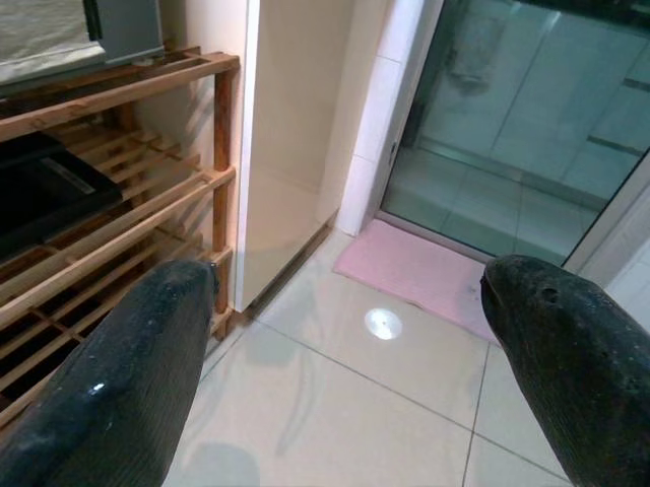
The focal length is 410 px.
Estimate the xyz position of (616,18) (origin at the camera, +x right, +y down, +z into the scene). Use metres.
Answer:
(0.657, -0.485, 0.913)

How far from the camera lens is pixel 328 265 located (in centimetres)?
112.7

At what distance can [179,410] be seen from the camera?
7.6 cm

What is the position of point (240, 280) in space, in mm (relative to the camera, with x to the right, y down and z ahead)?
(-168, 90, 842)

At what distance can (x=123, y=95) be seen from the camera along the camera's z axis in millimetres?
433

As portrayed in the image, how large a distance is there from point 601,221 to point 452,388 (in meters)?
0.582

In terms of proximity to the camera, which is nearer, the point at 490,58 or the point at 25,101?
the point at 25,101

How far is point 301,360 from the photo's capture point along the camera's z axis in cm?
89.8

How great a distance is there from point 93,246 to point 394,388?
2.146 ft

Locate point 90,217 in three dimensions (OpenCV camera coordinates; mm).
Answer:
(-300, -25, 532)

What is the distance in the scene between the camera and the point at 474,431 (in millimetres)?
836

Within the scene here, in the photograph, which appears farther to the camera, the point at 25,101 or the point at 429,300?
the point at 429,300

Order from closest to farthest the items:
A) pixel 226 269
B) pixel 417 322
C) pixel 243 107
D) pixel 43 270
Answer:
pixel 43 270
pixel 243 107
pixel 226 269
pixel 417 322

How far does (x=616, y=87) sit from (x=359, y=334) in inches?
33.23

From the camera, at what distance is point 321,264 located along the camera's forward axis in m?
1.127

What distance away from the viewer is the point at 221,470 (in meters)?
0.723

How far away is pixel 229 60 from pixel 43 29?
24.3 centimetres

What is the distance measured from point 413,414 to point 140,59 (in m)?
0.790

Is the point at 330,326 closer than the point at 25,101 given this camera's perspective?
No

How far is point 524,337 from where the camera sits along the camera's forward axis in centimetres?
8.1

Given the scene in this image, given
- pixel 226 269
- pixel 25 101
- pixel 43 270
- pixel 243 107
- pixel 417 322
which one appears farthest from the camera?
pixel 417 322

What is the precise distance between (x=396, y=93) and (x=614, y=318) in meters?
1.018

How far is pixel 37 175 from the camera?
0.520 meters
